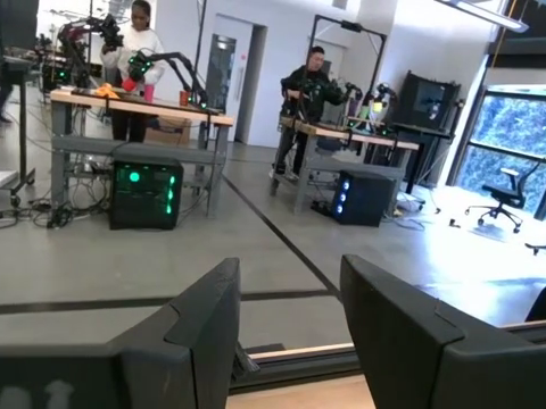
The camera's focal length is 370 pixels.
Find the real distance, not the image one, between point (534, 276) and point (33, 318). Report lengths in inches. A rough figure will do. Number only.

140

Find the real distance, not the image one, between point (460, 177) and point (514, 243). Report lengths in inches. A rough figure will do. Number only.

68

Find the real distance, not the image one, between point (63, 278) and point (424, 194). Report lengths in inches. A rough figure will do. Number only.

173

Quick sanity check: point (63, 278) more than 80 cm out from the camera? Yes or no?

Yes

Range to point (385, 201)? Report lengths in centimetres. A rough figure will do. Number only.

349

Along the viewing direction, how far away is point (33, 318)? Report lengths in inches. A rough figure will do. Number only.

60

